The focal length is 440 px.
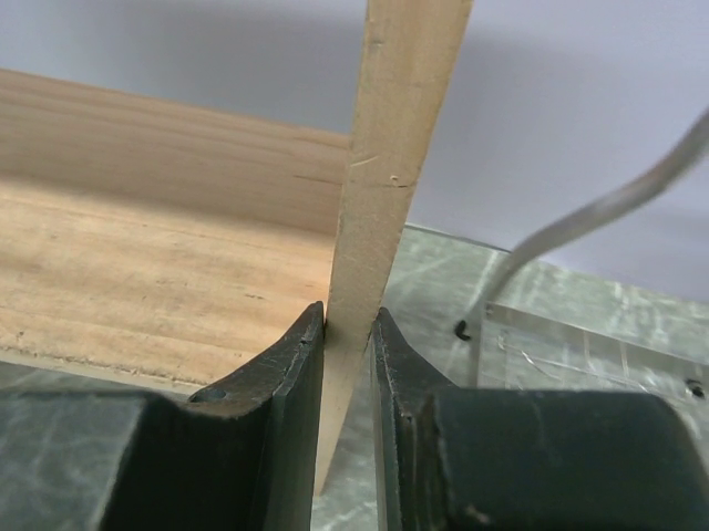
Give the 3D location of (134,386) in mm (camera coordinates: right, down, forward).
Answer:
(-105, 57, 199)

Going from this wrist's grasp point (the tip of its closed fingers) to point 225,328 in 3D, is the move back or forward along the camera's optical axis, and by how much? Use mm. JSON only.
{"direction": "forward", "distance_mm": 67}

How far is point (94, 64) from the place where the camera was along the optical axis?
0.484 m

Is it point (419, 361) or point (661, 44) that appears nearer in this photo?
point (419, 361)

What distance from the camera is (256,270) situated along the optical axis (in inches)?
9.35

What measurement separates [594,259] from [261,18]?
0.471 m

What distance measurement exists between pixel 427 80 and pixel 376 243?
43 millimetres

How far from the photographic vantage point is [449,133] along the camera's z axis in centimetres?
46.5

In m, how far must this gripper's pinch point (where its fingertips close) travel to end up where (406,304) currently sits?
0.348

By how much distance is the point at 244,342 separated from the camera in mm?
213

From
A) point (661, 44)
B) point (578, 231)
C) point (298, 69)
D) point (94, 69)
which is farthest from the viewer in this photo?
point (94, 69)

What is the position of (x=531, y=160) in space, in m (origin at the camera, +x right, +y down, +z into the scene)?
(0.181, -0.110, 0.467)

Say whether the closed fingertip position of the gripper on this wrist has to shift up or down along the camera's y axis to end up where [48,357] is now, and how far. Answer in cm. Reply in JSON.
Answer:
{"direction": "down", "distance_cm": 2.5}

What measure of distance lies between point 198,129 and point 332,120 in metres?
0.226

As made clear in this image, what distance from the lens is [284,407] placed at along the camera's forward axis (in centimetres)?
7.3

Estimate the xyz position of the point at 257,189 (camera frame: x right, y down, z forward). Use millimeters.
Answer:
(-65, -45, 269)

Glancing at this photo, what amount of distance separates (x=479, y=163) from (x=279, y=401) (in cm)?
45.7

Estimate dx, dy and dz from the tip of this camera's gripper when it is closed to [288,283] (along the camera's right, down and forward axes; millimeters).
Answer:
(-35, -7, 86)

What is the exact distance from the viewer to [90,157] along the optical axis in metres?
0.263

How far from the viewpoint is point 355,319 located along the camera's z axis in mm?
131

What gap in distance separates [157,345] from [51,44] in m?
0.457

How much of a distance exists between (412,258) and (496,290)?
147 mm

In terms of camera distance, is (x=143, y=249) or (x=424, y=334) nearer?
(x=143, y=249)

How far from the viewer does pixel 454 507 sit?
30 millimetres

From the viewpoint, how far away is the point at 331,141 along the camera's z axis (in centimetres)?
30.2

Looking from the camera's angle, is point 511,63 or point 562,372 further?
point 562,372

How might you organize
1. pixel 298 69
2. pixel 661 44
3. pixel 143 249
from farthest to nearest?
pixel 298 69 → pixel 661 44 → pixel 143 249
